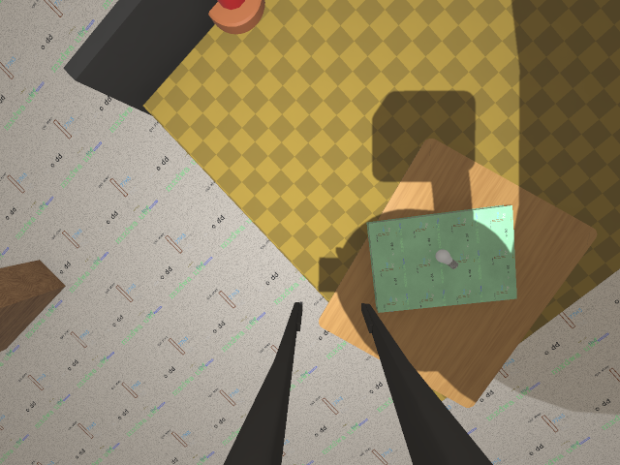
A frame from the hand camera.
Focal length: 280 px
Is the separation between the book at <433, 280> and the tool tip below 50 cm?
yes

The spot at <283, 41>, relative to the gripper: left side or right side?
left

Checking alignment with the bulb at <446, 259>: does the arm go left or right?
right

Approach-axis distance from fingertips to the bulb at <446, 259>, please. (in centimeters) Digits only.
25.0

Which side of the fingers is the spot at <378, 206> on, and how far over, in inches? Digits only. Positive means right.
3.6

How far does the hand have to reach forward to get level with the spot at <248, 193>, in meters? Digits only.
0.311

